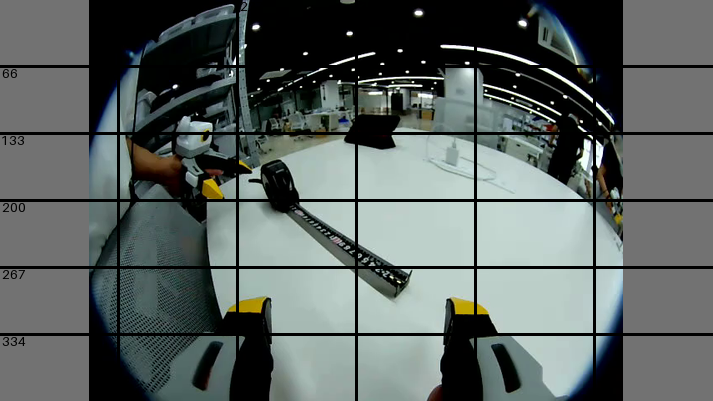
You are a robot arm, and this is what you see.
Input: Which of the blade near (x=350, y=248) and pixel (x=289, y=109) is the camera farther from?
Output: pixel (x=289, y=109)
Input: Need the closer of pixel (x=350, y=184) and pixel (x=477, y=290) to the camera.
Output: pixel (x=477, y=290)
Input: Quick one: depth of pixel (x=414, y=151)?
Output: 53.2 cm
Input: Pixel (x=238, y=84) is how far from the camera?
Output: 61.5 cm
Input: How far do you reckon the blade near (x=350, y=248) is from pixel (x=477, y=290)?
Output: 16.1 cm
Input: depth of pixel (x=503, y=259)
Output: 17.6 cm
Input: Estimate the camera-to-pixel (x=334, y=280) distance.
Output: 18.1 cm
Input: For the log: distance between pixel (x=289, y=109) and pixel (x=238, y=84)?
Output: 521.5 cm
